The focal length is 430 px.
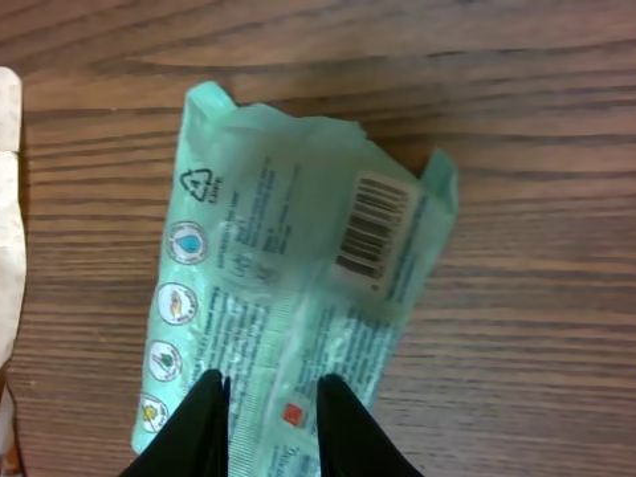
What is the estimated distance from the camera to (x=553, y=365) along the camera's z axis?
138 millimetres

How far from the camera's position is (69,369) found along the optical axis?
6.51 inches

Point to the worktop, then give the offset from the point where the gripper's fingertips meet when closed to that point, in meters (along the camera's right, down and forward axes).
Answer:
[582, 346], offset (0.087, -0.002, 0.041)

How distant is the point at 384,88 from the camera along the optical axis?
0.123 metres

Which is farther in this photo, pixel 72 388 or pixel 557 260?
pixel 72 388

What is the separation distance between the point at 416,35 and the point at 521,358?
10.2 cm

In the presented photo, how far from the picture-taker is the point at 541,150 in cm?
12.2

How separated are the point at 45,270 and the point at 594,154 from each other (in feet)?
0.603

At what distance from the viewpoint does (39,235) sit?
0.151 metres

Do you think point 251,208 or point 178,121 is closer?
point 251,208

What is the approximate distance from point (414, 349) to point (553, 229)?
55 millimetres

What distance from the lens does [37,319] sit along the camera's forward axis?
0.529ft

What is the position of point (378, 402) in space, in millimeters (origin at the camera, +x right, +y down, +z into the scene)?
(20, 56, 150)

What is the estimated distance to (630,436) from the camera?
0.141 m

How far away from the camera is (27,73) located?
0.135 meters

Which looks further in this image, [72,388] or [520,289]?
[72,388]

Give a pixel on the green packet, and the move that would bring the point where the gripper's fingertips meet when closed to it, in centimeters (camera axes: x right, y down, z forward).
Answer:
[289, 252], offset (0.1, -3.1, 0.6)

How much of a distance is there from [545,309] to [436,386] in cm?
4.2

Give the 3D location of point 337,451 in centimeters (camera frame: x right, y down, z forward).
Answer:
(0.3, 3.2, 6.5)
